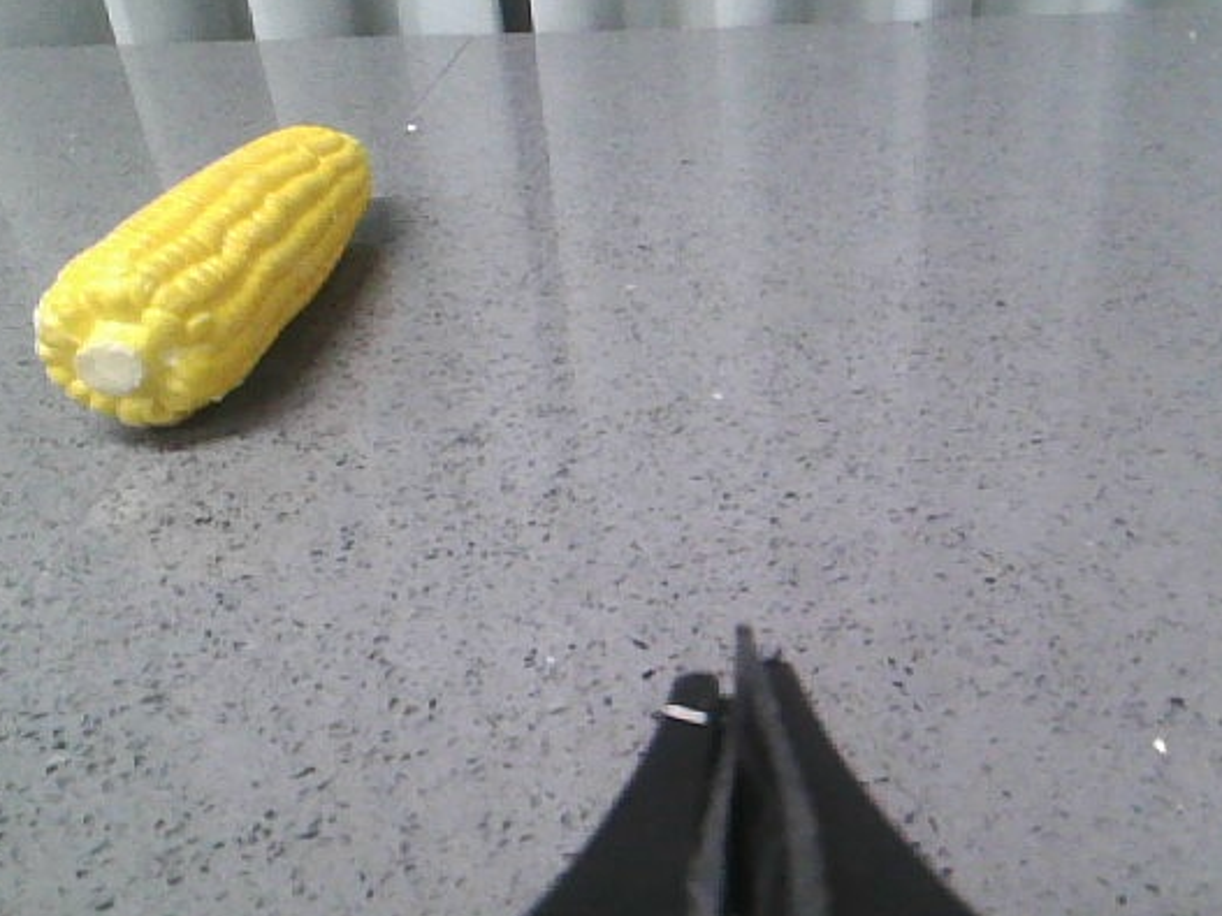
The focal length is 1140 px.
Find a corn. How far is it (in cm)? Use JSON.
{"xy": [212, 270], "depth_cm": 28.8}
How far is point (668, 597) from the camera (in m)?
0.23
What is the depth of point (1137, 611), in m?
0.23
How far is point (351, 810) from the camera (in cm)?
19.0
